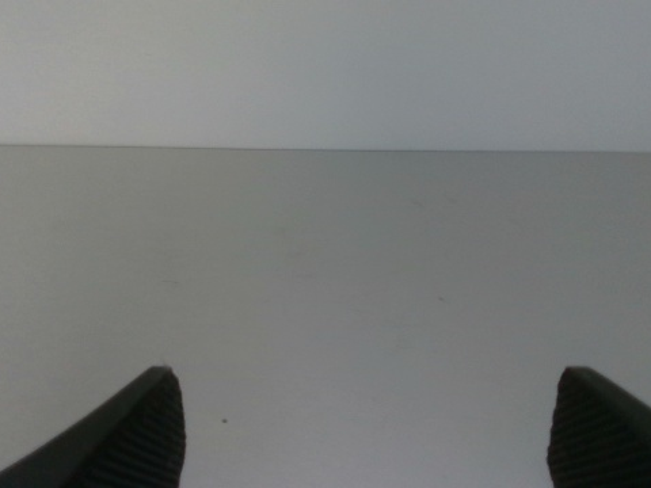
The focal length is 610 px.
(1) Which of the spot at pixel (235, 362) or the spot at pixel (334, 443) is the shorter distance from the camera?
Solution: spot at pixel (334, 443)
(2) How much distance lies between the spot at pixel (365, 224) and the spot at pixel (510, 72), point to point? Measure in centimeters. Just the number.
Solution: 20.8
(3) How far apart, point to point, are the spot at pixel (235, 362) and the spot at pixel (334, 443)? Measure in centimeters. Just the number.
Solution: 10.3
